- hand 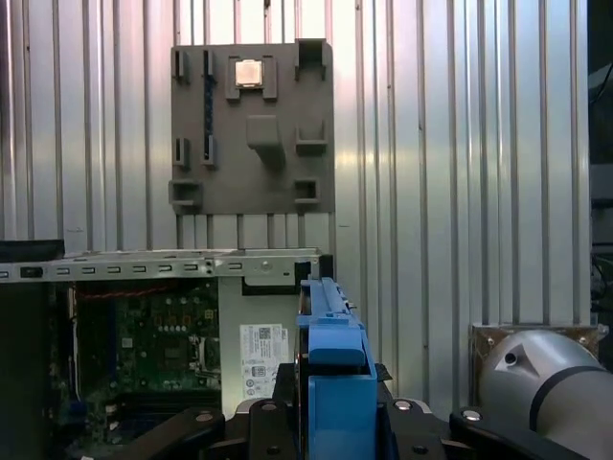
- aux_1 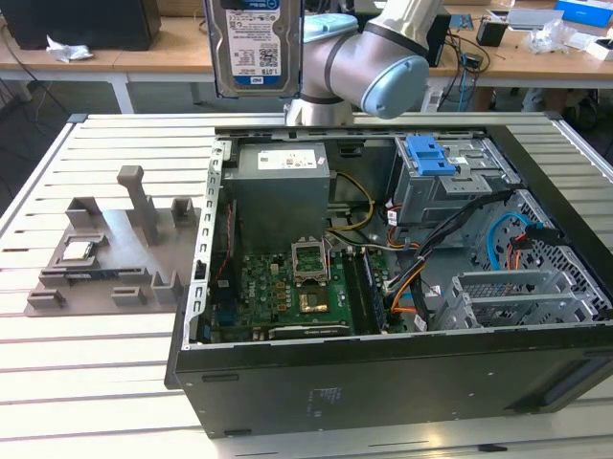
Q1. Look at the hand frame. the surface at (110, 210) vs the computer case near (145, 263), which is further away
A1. the surface at (110, 210)

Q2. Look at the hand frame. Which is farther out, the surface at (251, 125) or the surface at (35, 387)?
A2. the surface at (35, 387)

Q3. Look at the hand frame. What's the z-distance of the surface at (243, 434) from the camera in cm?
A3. 10.5 centimeters

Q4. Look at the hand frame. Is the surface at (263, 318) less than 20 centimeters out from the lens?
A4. no

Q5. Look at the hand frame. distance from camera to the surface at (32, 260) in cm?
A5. 34.1 centimeters

